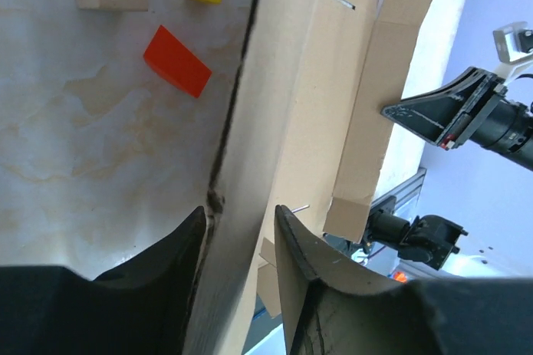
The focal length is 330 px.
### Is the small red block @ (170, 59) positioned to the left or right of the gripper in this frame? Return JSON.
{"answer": "left"}

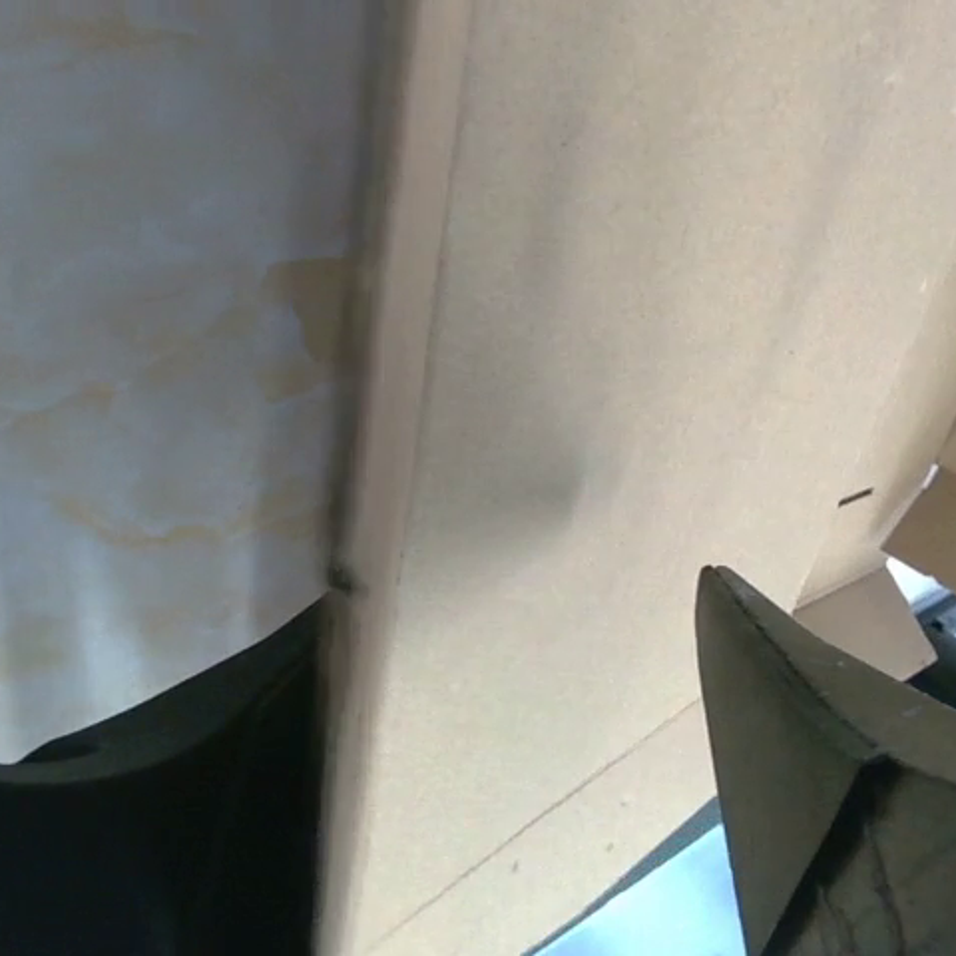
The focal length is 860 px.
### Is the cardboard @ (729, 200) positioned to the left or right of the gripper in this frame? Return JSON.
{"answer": "right"}

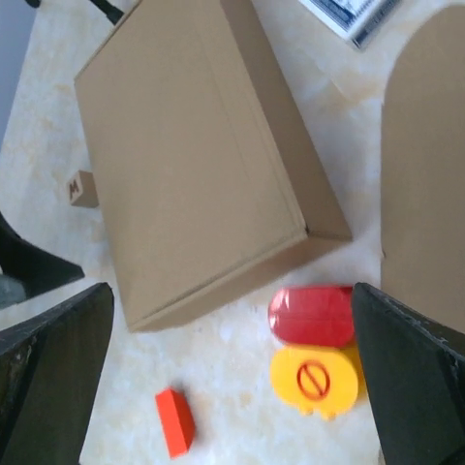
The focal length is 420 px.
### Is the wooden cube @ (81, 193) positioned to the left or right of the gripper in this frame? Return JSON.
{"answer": "left"}

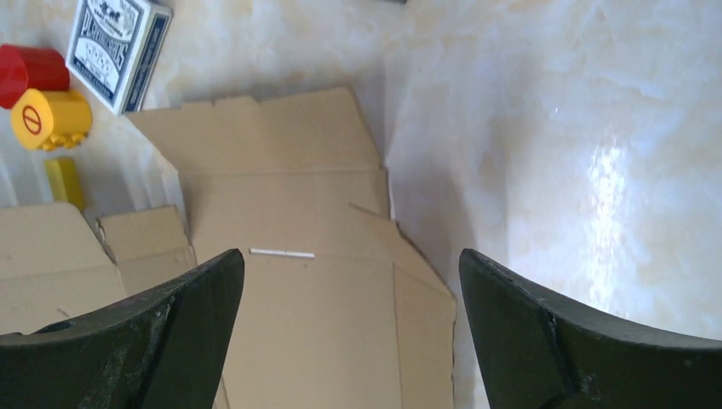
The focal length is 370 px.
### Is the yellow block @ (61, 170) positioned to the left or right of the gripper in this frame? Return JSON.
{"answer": "left"}

